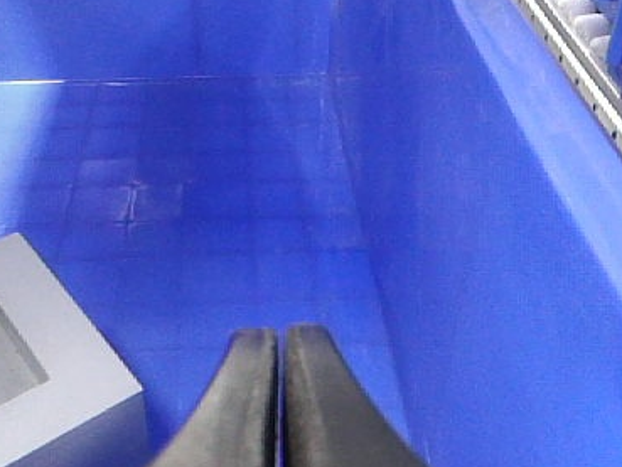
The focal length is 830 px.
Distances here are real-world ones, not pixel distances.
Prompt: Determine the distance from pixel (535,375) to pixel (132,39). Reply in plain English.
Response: I get 40.8 centimeters.

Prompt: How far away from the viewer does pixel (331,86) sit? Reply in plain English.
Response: 53.7 centimeters.

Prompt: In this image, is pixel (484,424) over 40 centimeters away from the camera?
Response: no

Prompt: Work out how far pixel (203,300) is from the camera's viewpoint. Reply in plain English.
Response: Around 38.6 centimeters.

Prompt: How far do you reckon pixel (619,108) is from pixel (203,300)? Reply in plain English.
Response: It comes to 28.9 centimeters.

